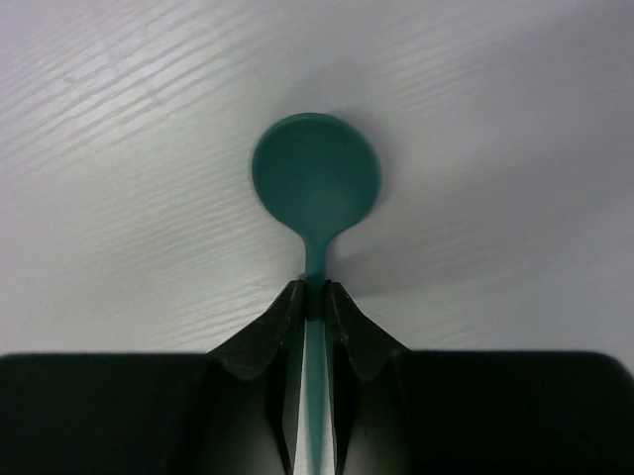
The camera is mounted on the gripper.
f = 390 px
<question>Depth of the teal spoon @ (315, 178) from the viewer? Say it as you would aloud.</question>
<answer>Thirteen centimetres.</answer>
<question>How far back from the lens is the point at (274, 129)? Say it as you would aloud.</question>
<answer>Twelve centimetres.</answer>
<question>What's the depth to the white table @ (495, 119)? Say it as you would aloud.</question>
<answer>Twelve centimetres.</answer>
<question>What is the distance between the camera and the point at (614, 102)? Say it as you would aloud.</question>
<answer>Twelve centimetres.</answer>
